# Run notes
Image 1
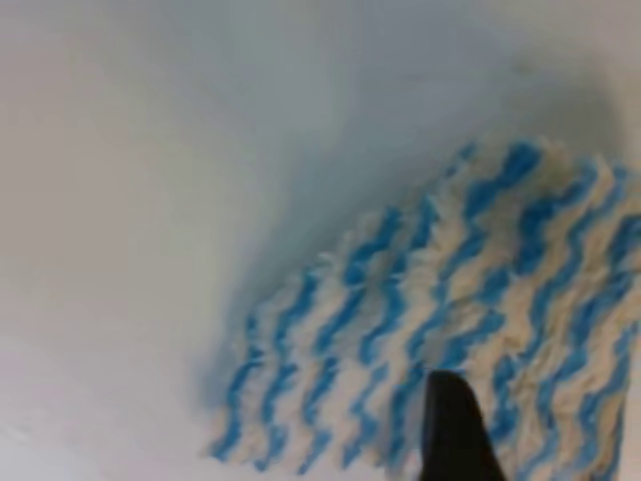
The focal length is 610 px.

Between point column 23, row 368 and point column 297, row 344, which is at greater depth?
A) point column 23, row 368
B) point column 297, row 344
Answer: A)
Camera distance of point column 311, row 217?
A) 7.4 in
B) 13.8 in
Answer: A)
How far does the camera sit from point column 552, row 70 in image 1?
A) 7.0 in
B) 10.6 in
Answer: A)
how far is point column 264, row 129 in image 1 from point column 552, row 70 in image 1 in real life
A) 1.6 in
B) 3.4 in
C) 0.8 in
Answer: B)
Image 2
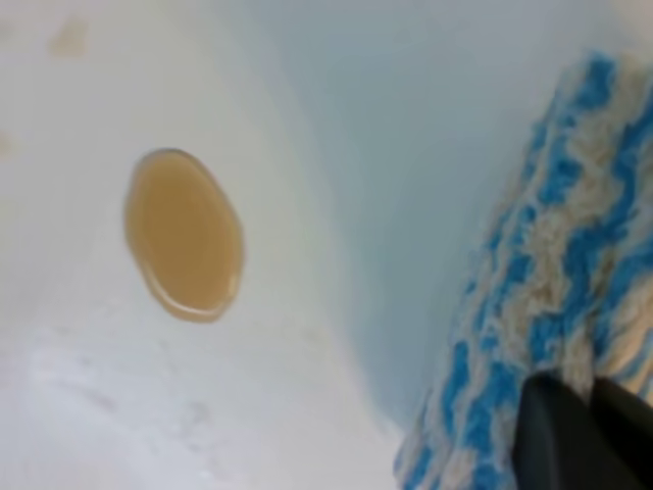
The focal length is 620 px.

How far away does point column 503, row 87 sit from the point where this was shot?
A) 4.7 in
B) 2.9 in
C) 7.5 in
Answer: C)
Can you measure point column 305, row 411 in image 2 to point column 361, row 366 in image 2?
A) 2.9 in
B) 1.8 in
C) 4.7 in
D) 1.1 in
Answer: D)
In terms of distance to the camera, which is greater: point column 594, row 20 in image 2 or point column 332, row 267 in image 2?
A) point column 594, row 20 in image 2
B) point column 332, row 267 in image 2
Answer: B)
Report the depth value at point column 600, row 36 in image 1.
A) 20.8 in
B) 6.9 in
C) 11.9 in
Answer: B)
